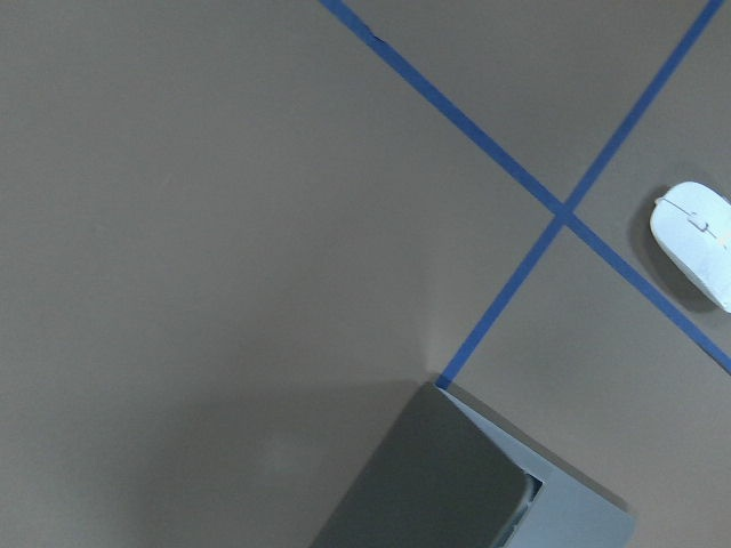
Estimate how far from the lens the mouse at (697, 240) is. about 38.3cm
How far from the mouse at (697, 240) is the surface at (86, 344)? about 41.7cm
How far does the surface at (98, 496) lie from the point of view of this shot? about 32.1cm
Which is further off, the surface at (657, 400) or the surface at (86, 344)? the surface at (657, 400)
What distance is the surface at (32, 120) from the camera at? about 29.8cm
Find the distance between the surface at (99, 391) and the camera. about 31.7cm
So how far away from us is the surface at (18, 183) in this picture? about 29.9cm
